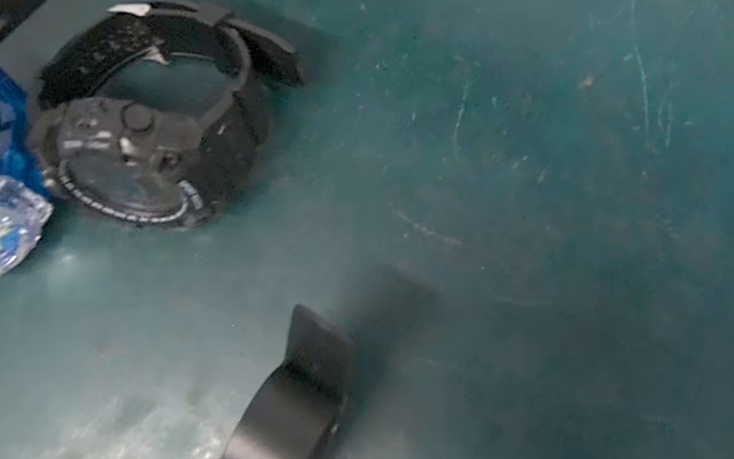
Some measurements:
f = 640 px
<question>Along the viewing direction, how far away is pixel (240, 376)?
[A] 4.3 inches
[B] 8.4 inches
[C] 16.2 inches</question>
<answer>B</answer>
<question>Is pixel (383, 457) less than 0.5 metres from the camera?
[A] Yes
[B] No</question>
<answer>A</answer>
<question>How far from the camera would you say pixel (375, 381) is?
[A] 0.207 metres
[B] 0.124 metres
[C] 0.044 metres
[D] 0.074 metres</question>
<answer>A</answer>
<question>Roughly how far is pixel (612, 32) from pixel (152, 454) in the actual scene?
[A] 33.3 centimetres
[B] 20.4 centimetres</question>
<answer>B</answer>
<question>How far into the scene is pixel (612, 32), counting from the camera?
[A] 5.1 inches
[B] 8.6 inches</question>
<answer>B</answer>
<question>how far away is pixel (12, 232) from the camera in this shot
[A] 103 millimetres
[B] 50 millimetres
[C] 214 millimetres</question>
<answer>C</answer>
